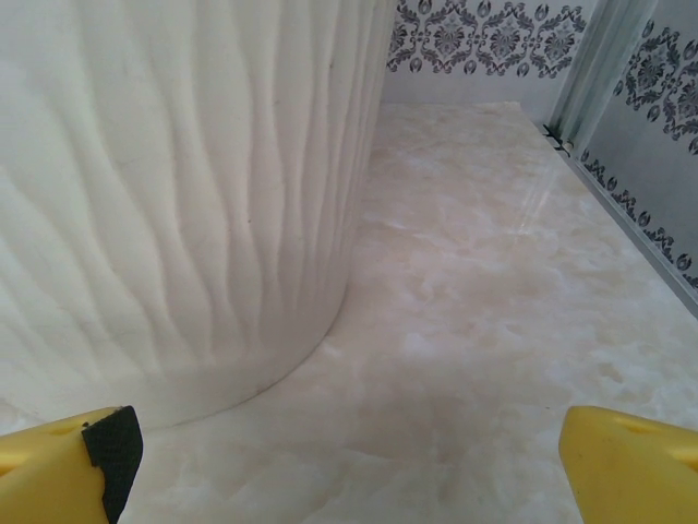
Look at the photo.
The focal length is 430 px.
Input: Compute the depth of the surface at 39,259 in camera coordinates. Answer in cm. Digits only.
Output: 11.3
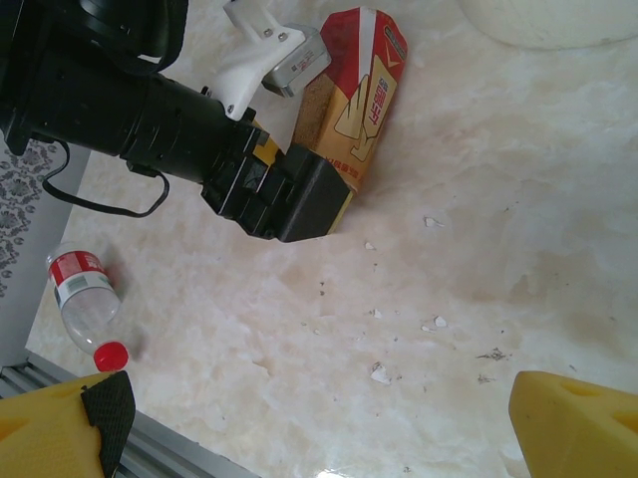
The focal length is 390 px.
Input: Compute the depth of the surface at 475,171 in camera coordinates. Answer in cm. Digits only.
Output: 27.8
